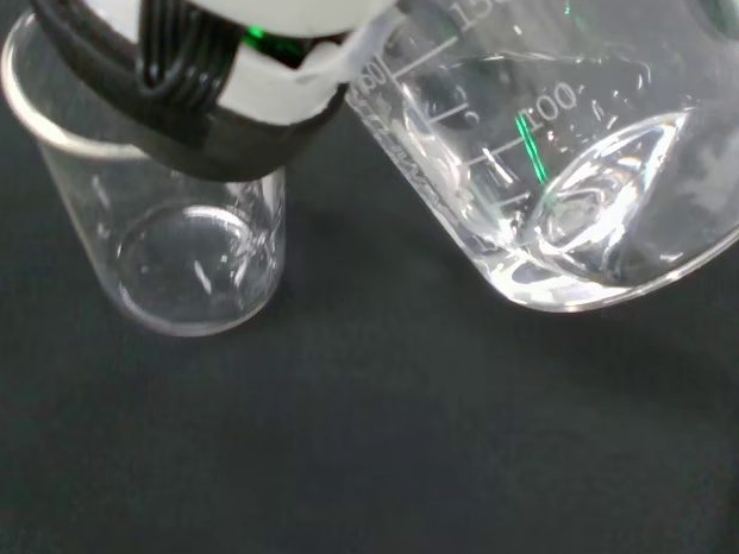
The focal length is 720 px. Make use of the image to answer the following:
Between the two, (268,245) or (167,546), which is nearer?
(167,546)

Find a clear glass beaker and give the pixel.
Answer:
(181, 250)

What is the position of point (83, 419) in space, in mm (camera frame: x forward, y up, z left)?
(231, -45, 90)

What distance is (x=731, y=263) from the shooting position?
0.29m

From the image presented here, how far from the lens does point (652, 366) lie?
0.26 metres

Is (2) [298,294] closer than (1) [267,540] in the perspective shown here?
No

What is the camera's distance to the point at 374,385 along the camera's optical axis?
247 millimetres

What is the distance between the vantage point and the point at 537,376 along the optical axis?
0.26 m

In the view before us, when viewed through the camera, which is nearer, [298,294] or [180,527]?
[180,527]

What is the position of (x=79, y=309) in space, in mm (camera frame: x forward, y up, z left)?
(250, -11, 99)

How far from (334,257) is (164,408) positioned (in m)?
0.08

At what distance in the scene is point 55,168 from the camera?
0.19m

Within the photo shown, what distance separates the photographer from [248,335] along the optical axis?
251mm

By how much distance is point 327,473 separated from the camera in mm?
230

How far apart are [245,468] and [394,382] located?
2.23 inches

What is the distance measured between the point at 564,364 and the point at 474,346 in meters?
0.03

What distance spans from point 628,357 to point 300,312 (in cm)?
11.9

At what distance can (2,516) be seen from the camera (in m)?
0.21
